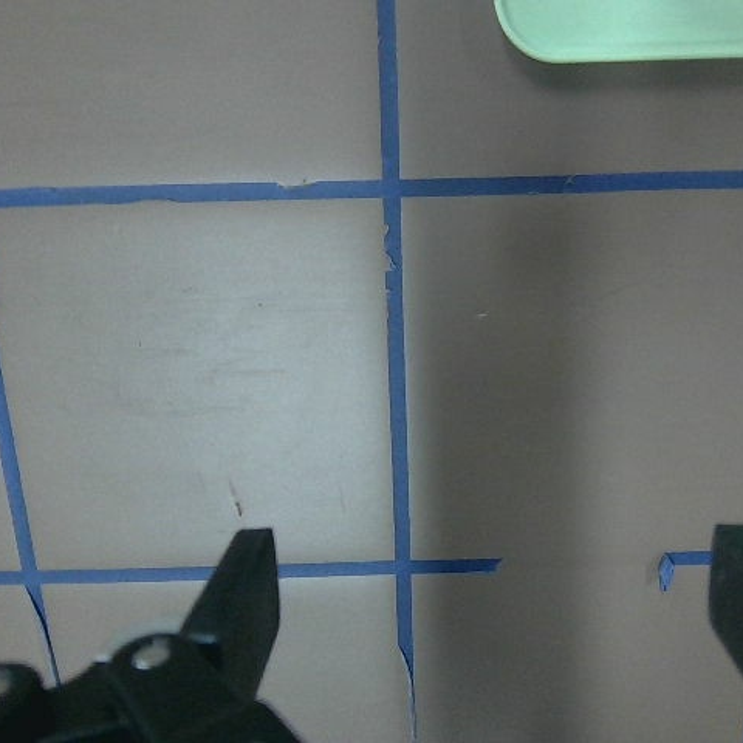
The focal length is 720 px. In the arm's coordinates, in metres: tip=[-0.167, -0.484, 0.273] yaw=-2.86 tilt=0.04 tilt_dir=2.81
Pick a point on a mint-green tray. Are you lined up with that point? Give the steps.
Mint-green tray: pixel (548, 30)
Where the gripper would land: (453, 327)
Offset right in the image ≈ 0.054 m
Offset up in the image ≈ 0.161 m
Image right, in the arm's axes = (cos(yaw), sin(yaw)) = (cos(-2.86), sin(-2.86)) = (-0.961, -0.278)
Image up, in the arm's axes = (-sin(yaw), cos(yaw)) = (0.278, -0.961)
Move = offset right · image right + offset up · image up = 0.054 · (-0.961, -0.278) + 0.161 · (0.278, -0.961) = (-0.007, -0.170) m
Goal = tip + move = (-0.167, -0.484) + (-0.007, -0.170) = (-0.174, -0.654) m
Distance to move = √((-0.007)² + (-0.170)²) = 0.170 m
Lined up (within 0.02 m)? 0.170 ≥ 0.02, so no
